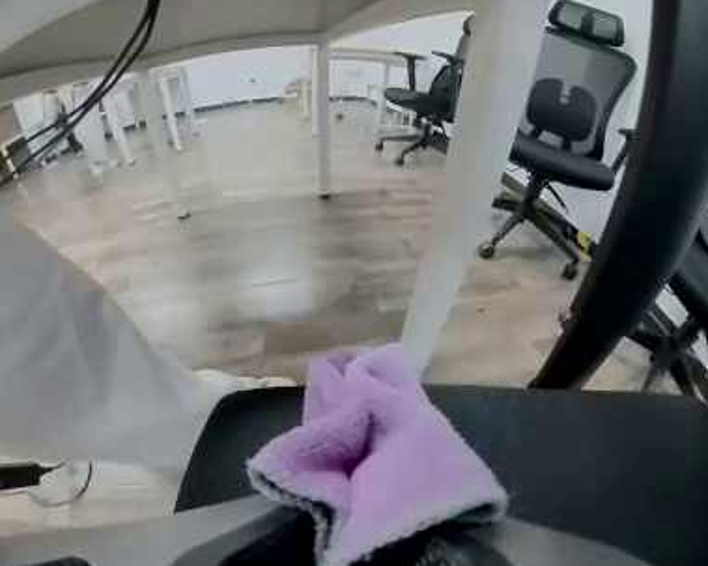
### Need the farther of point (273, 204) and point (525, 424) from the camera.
point (273, 204)

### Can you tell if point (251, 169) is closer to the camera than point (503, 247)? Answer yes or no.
No

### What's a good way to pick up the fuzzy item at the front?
Pinch one of its raised folds and lift gently, since it is soft and will change shape.

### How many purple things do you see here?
Just one.

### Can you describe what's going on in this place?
This looks like an office with a wood-look floor, white-legged tables and black swivel chairs. In the foreground, a fuzzy purple cloth is bunched up over a black chair seat. Pale grey fabric hangs on the left, and dark cables dangle from above.

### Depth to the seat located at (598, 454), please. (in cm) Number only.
10.8

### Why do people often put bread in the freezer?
Freezing slows staling and mold, so the bread keeps much longer.

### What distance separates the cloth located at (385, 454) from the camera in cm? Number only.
8.0

